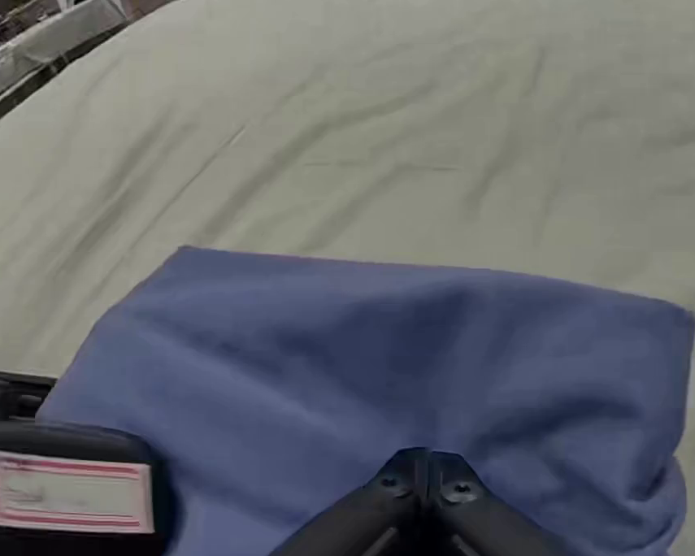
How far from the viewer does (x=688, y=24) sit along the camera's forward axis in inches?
13.42

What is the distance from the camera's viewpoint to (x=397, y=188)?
25.5 centimetres

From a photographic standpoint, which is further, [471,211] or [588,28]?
[588,28]

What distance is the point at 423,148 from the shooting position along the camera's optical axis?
0.28m

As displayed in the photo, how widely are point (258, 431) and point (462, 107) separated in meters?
0.26

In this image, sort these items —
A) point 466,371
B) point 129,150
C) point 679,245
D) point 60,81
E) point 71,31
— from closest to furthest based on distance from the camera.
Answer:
point 466,371, point 679,245, point 129,150, point 60,81, point 71,31

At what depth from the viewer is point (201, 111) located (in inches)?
16.29

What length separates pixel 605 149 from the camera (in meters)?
0.23

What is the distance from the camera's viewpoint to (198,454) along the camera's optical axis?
0.445ft

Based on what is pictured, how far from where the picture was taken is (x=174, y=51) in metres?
0.64

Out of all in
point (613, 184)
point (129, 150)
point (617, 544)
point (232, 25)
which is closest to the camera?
point (617, 544)

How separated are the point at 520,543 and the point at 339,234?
0.625 ft

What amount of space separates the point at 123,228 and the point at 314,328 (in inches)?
9.05

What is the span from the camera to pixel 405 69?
1.201 ft

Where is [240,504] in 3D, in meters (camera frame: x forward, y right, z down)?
(0.128, -0.034, 0.067)

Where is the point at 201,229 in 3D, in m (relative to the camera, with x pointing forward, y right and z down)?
(0.278, -0.091, -0.029)

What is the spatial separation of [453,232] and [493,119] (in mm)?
110

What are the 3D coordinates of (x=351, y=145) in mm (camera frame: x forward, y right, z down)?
(300, 1, -88)

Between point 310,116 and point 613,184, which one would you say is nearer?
point 613,184

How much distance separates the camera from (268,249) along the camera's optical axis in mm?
248

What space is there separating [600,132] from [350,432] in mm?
237

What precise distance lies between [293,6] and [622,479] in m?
0.74

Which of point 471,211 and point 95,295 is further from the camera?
point 95,295
